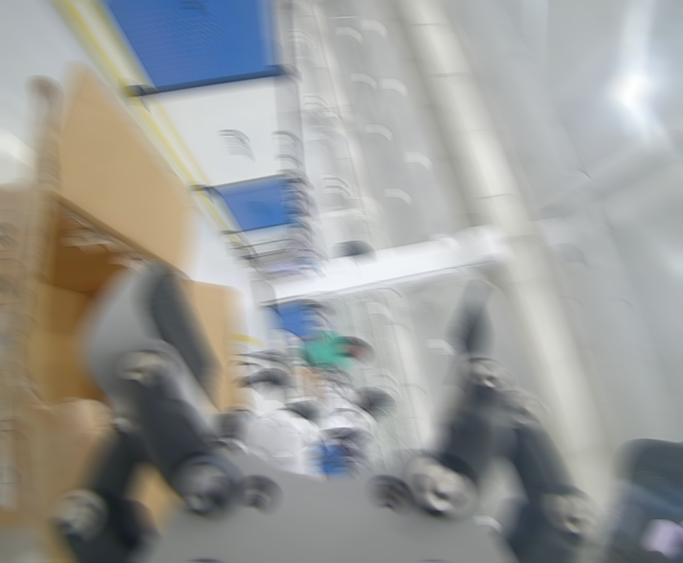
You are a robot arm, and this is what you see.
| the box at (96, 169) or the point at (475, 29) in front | The box at (96, 169) |
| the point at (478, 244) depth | 5.02m |
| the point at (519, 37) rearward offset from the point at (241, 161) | 1.42m |
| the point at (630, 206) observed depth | 3.85m |
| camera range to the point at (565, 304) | 4.76m |
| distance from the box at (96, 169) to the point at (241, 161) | 3.13m |
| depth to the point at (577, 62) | 3.86m |
